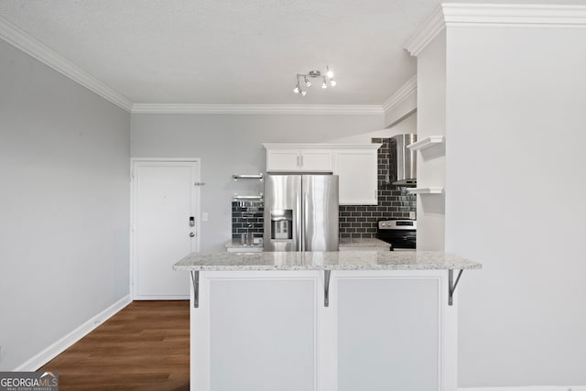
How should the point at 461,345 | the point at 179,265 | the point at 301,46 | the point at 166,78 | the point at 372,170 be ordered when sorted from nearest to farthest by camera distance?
the point at 179,265
the point at 461,345
the point at 301,46
the point at 166,78
the point at 372,170

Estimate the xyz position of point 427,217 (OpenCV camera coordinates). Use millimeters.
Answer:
(1010, 166, 2459)

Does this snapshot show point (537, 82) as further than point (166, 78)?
No

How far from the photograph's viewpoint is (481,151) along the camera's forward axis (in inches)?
86.4

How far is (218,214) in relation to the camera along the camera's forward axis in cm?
452

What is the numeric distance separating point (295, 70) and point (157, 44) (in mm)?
1269

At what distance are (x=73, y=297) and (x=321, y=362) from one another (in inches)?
103

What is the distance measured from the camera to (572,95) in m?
2.21

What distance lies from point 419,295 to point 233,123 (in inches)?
134

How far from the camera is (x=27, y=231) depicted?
2.61 metres

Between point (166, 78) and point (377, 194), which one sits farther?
point (377, 194)

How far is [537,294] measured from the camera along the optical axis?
7.20 ft

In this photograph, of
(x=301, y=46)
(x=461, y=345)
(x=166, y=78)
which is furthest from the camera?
(x=166, y=78)

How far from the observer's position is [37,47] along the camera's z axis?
2674mm

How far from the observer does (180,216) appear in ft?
14.9

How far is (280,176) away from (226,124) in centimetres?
127

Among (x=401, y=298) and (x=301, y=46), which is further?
(x=301, y=46)

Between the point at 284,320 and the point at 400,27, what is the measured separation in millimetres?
2219

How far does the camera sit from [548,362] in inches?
86.7

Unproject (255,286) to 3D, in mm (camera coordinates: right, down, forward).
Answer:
(-225, 537, 1934)

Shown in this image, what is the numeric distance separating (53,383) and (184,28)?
9.49 feet

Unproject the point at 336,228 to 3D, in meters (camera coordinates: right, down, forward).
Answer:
(0.51, 0.39, 3.84)

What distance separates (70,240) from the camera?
3.12 m
